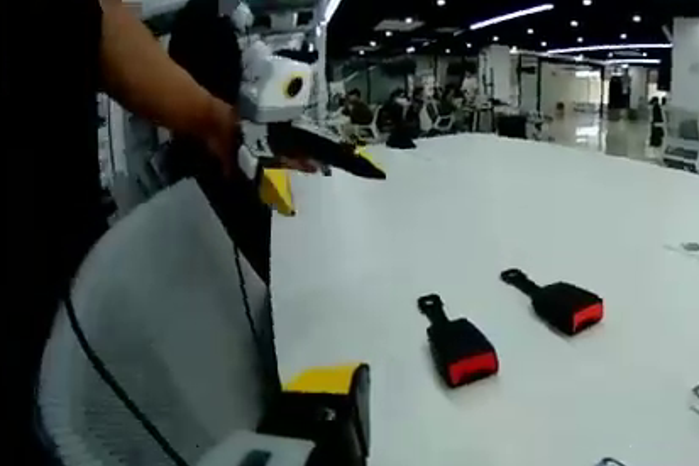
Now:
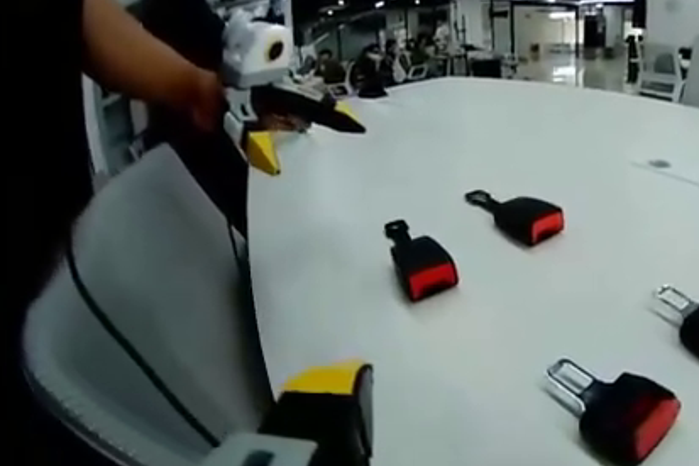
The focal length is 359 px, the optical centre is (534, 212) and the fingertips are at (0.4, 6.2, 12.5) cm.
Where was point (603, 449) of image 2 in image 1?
out of view
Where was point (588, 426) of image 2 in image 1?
out of view
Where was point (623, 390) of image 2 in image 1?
out of view
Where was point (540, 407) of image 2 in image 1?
out of view
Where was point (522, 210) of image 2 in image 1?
[562, 299]
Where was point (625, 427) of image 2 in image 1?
out of view
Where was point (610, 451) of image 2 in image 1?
out of view
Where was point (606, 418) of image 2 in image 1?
out of view
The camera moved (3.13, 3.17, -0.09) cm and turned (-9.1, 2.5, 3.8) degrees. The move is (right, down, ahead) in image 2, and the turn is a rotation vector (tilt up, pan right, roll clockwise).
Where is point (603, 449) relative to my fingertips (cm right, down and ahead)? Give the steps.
In image 1: out of view, so can't triangulate
Depth ~ 16.7 cm
Right of the camera ~ 3.9 cm
Down from the camera ~ 13.4 cm
Offset = (right, down, depth) - fingertips = (3.9, 13.4, 16.7) - (0.4, 6.2, 12.5) = (3.5, 7.2, 4.2) cm
Is that point where the fingertips would close? no
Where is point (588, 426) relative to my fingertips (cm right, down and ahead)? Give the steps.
In image 1: out of view, so can't triangulate
Depth ~ 17.3 cm
Right of the camera ~ 3.0 cm
Down from the camera ~ 11.9 cm
Offset = (right, down, depth) - fingertips = (3.0, 11.9, 17.3) - (0.4, 6.2, 12.5) = (2.6, 5.7, 4.8) cm
Is that point where the fingertips would close? no
